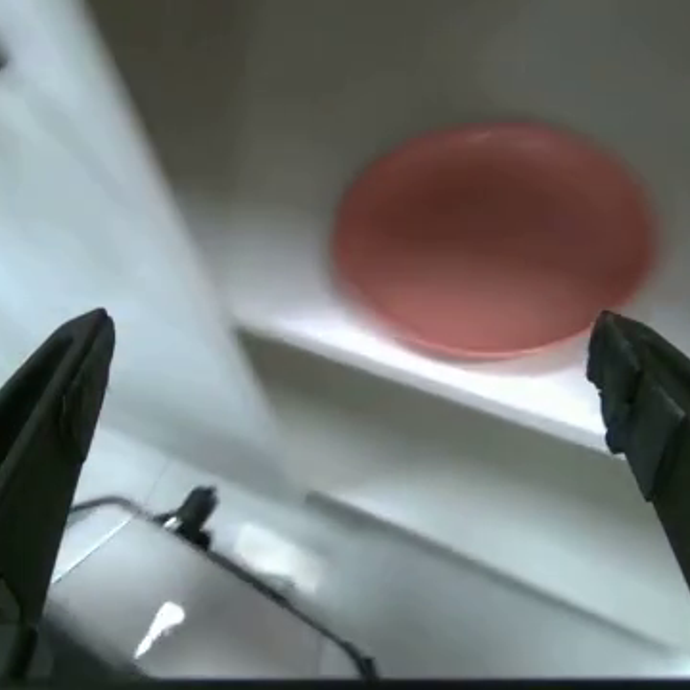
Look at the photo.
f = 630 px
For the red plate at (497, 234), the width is 176 mm.
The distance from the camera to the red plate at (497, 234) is 353 mm.
